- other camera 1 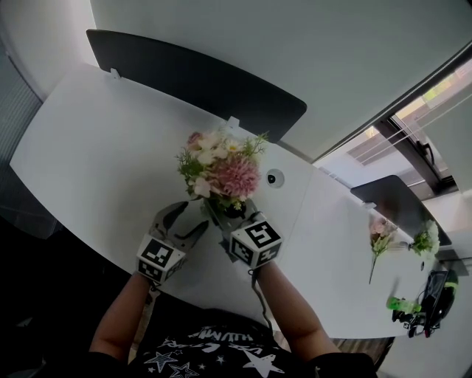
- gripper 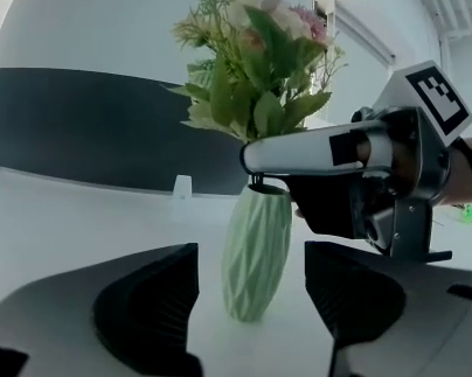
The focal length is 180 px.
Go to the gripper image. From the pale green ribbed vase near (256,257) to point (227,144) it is 32 cm.
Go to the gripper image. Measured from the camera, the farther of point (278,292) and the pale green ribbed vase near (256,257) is point (278,292).
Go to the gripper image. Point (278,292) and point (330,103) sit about 84 cm from each other.
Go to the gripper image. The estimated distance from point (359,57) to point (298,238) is 109 cm.
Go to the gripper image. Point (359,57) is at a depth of 70 cm.
